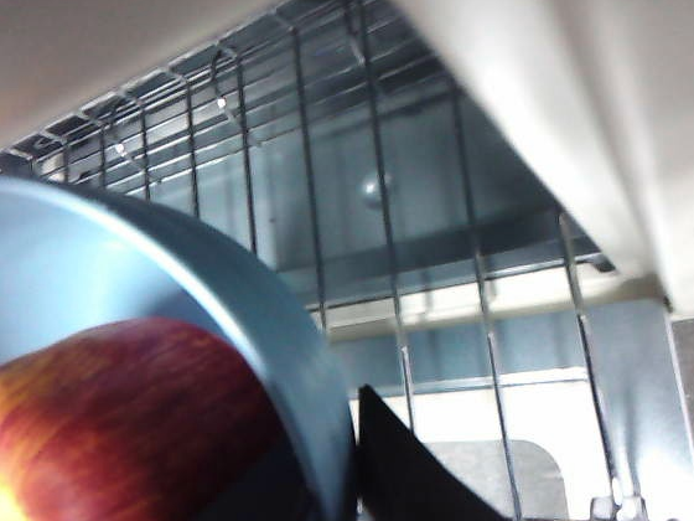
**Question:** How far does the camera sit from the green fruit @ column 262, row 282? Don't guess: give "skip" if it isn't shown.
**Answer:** skip

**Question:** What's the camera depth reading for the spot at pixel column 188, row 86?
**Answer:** The camera is 12.3 inches from the spot at pixel column 188, row 86.

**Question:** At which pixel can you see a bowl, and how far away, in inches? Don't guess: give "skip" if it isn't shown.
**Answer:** column 125, row 262, 5.0 inches

